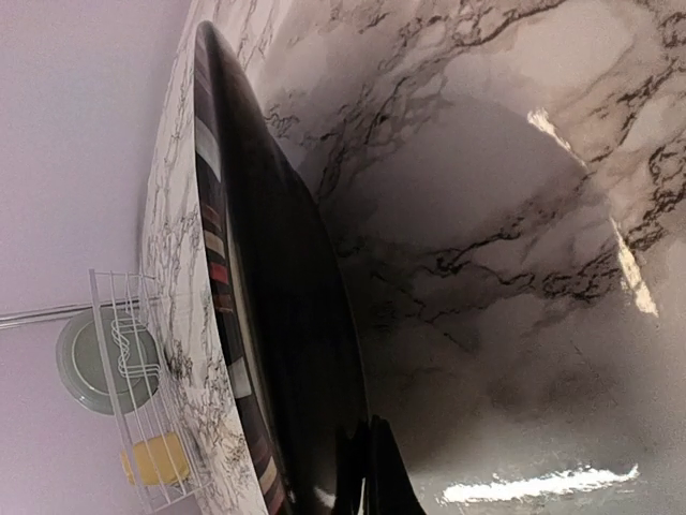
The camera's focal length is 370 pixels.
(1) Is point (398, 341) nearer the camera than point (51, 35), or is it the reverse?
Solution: Point (398, 341), it seems.
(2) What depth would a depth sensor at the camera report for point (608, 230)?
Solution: Maybe 0.071 m.
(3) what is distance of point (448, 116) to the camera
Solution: Maybe 0.104 m.
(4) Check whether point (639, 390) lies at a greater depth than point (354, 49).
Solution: no
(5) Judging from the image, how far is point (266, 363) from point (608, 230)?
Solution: roughly 0.082 m
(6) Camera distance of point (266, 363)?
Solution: I'd estimate 0.065 m.
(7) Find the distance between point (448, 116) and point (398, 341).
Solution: I'd say 0.080 m.
